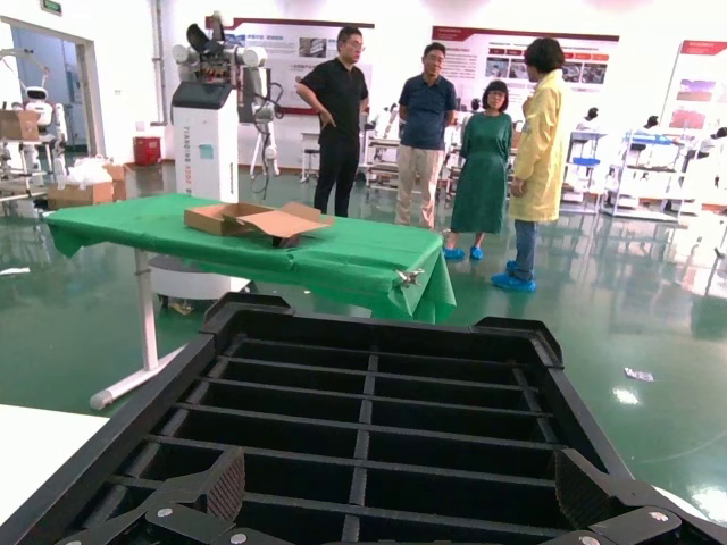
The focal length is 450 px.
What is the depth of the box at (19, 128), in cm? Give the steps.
Physical size ≈ 24.9 cm
Edges: (19, 110), (19, 140)
Size in pixels = 140 - 110 = 30 px
Distance from the camera = focal length × physical size / size in pixels = 450 × 24.9 / 30 = 373.5 cm
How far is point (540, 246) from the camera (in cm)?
444.4
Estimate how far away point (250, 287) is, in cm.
271.3
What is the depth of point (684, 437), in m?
1.794
